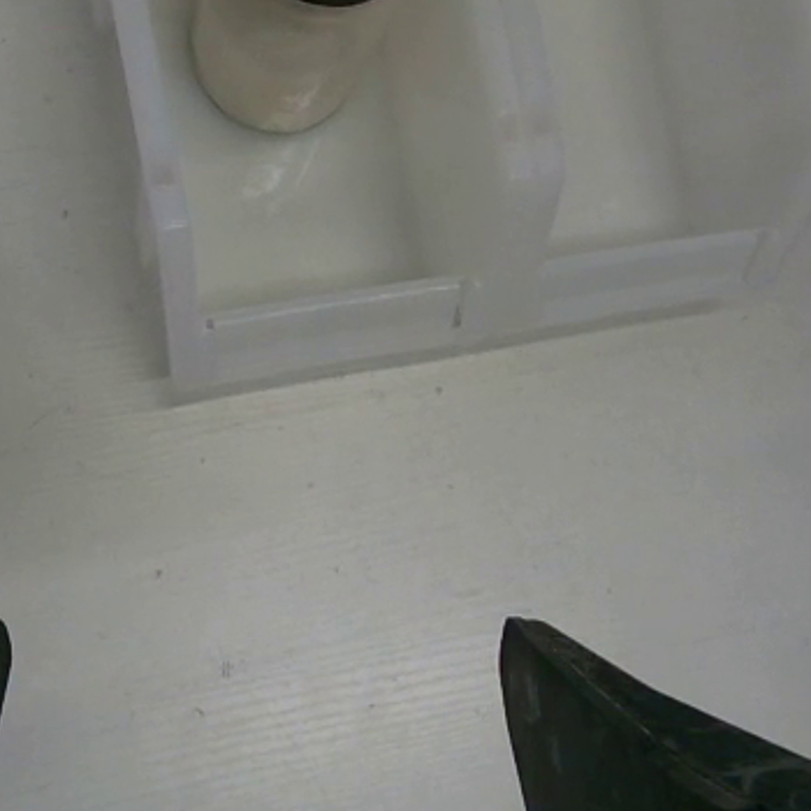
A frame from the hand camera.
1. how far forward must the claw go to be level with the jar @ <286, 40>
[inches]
8.5
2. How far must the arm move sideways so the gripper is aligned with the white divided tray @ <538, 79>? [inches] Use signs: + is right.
3.4
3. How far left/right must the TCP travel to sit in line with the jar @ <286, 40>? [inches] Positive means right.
0.2
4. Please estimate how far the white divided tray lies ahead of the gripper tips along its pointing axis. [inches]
8.3
